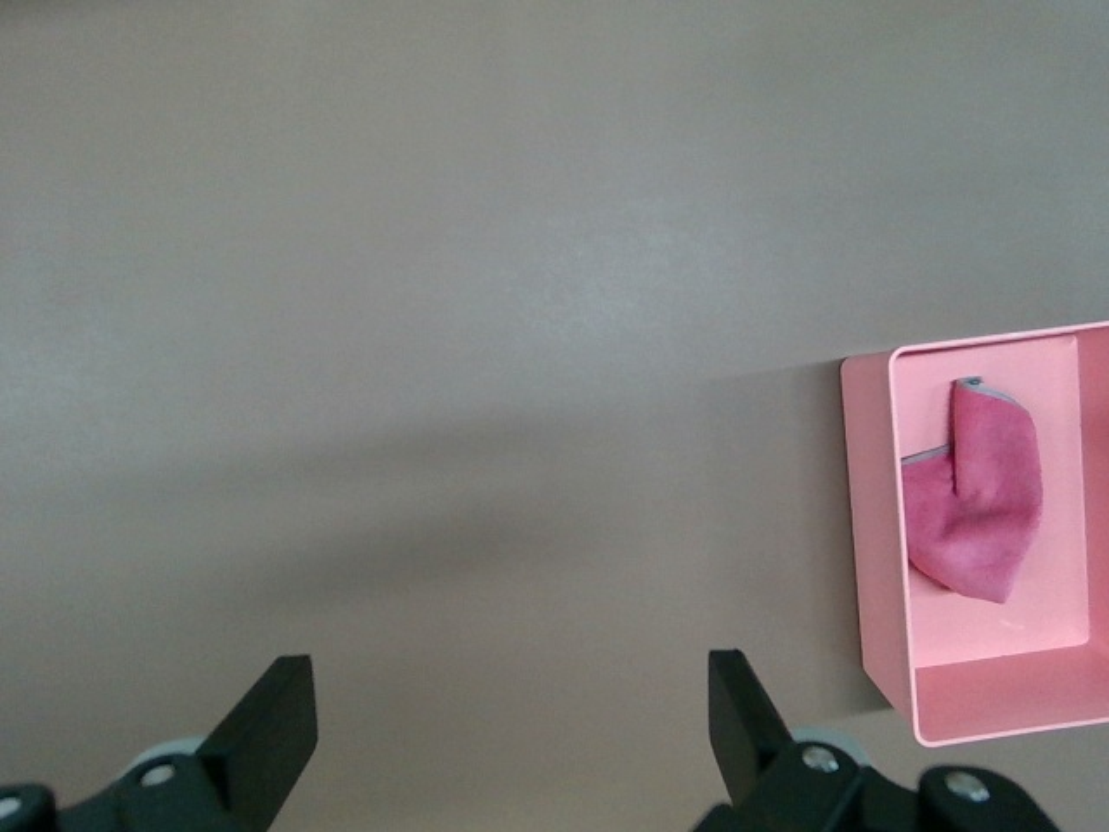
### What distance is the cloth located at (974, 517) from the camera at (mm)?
579 millimeters

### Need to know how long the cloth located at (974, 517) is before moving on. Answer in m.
0.175 meters

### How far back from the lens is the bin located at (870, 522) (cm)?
56.7 centimeters

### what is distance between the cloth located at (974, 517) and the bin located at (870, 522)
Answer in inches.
3.8 inches

